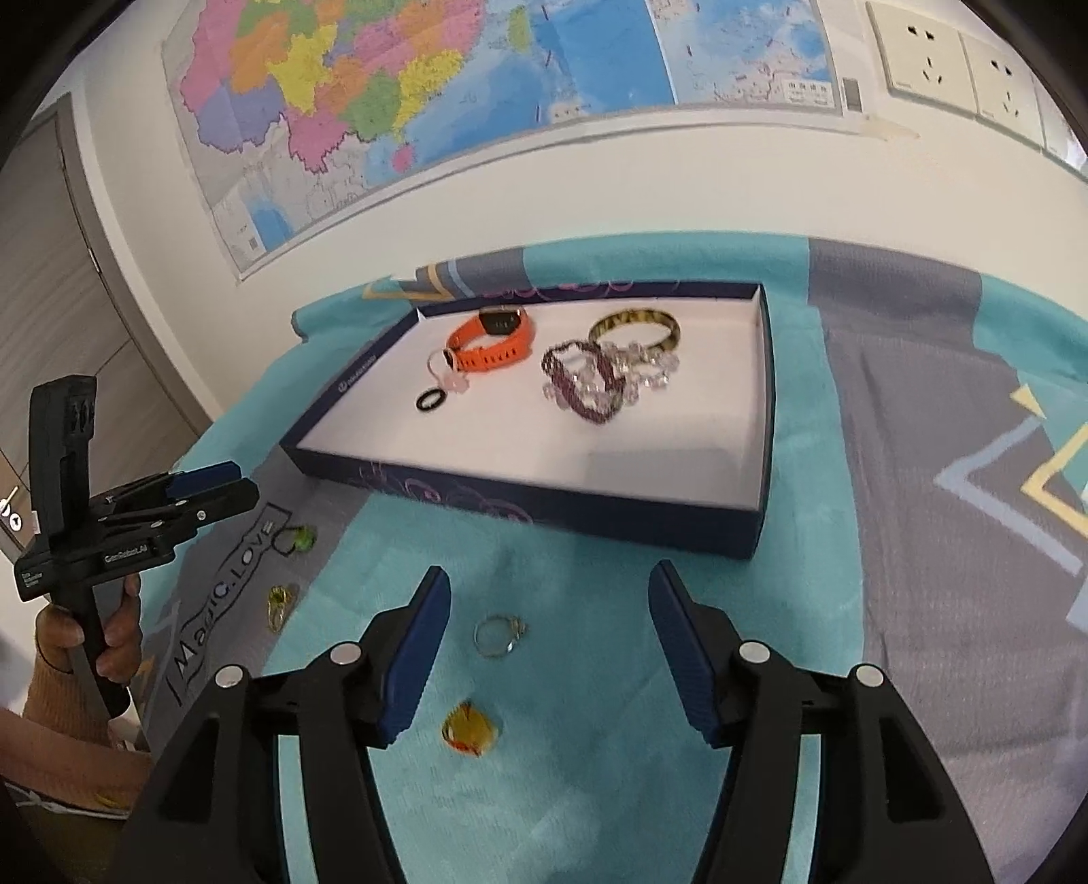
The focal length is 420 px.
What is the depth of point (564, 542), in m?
0.175
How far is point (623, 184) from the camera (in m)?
0.289
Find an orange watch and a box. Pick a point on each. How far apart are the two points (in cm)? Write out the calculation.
Orange watch: at (500, 351), depth: about 27.5 cm
Box: at (678, 470), depth: about 18.4 cm
Gap in the image plane: about 12.2 cm
Depth gap = 27.5 - 18.4 = 9.1 cm
Distance = sqrt(gap in the image plane^2 + depth gap^2) = sqrt(12.2^2 + 9.1^2) = 15.2 cm
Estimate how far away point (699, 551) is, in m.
0.151
